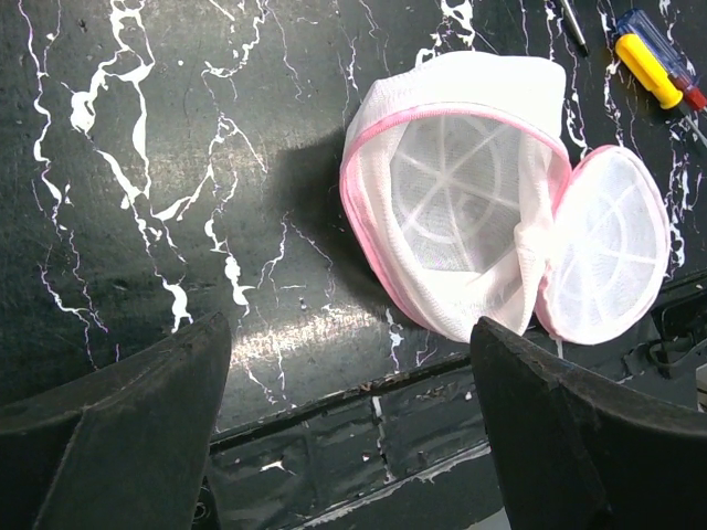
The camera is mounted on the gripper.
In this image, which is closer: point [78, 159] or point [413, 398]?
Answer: point [78, 159]
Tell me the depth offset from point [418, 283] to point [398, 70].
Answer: about 6.1 centimetres
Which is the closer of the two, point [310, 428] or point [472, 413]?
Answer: point [310, 428]
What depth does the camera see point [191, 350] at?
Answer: about 11.6 centimetres
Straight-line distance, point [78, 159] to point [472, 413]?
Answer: about 30.1 centimetres
